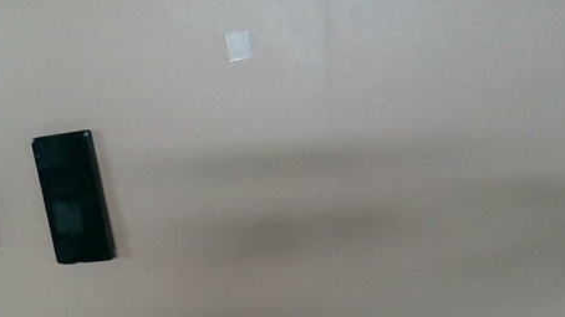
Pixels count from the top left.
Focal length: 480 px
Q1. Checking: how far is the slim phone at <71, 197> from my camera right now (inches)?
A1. 22.3 in.

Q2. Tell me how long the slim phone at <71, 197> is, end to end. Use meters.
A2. 0.154 m.

